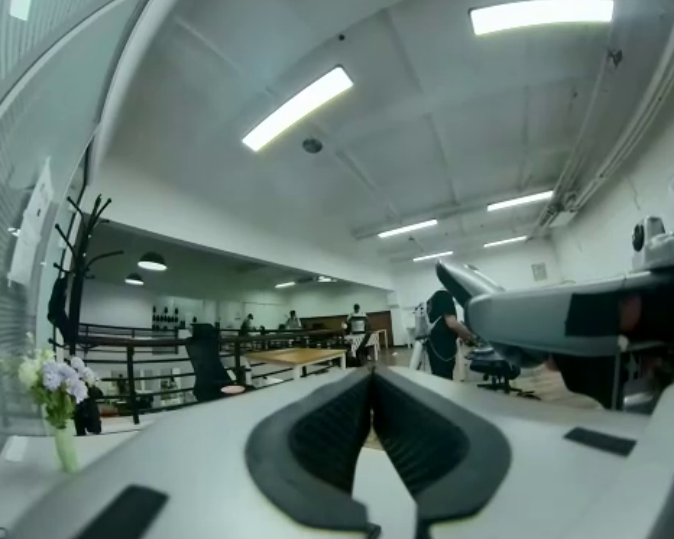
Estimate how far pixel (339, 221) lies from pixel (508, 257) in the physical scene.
Approximately 4.99 metres.
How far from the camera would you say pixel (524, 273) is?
Approximately 5.00 metres.
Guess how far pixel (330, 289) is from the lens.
Approximately 6.00 metres.
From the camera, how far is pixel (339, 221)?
Approximately 5.25 metres.
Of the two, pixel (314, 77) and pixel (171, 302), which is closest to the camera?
Pixel (314, 77).
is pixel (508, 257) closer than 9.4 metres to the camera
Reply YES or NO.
YES.
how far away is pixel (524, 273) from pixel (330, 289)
Approximately 5.70 metres.
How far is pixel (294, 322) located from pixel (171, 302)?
Approximately 3.33 metres.
